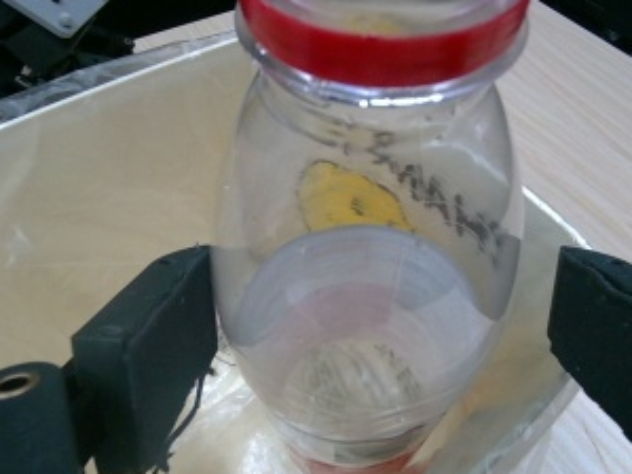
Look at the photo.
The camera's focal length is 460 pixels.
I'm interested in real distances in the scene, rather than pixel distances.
1. Q: distance between pixel column 149, row 246 and pixel column 60, row 324?
1.8 in
2. Need depth of pixel column 609, row 119 from the camera.
14.1 in
3. Which is nearer in depth, pixel column 60, row 324 or pixel column 544, row 32?
pixel column 60, row 324
4. I'm trying to tell which is farther from the camera, pixel column 51, row 45 or pixel column 182, row 123.
pixel column 51, row 45
5. Estimate the distance from the camera to pixel column 149, row 246.
8.3 in
